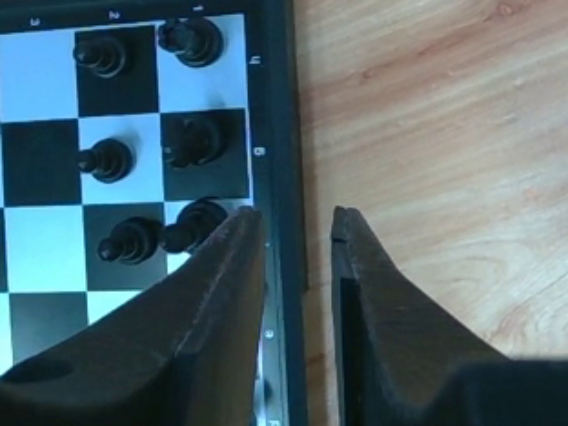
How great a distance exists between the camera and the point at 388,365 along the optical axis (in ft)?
0.247

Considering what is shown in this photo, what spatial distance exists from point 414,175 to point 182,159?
0.270 ft

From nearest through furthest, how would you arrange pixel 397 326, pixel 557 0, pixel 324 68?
pixel 397 326
pixel 557 0
pixel 324 68

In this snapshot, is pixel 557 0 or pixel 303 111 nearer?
pixel 557 0

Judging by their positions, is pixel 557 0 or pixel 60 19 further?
pixel 60 19

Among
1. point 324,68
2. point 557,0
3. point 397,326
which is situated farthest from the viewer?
point 324,68

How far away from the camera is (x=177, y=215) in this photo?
0.907 ft

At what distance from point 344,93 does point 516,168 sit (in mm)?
66

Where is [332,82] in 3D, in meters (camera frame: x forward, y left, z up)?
(0.280, -0.018, 0.047)

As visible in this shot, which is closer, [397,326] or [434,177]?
[397,326]

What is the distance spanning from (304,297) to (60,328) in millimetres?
90

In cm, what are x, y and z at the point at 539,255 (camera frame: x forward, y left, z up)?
(27.0, -8.9, -1.5)

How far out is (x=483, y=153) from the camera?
0.271 metres

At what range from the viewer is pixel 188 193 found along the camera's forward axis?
0.280 meters

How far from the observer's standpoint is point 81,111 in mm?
287

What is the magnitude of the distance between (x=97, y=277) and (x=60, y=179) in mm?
38

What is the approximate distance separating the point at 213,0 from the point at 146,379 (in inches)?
8.65

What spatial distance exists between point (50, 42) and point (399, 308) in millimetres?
230

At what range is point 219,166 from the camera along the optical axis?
0.907 ft

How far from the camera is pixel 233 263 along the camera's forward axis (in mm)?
114

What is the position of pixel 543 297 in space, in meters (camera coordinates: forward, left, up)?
(0.272, -0.090, -0.029)

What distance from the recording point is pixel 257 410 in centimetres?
28.3

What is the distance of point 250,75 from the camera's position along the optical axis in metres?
0.270
